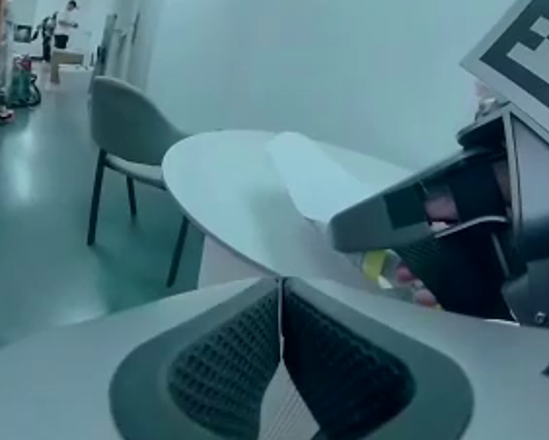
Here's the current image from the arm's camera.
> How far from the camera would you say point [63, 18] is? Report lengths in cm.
The depth is 277.6 cm.
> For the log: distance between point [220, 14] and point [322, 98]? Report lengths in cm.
Approximately 93.4 cm.
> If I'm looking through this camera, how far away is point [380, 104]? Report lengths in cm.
Roughly 77.6 cm from the viewpoint.
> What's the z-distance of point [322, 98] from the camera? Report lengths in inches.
36.7 in or so.
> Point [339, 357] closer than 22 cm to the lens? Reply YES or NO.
YES
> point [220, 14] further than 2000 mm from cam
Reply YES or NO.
NO
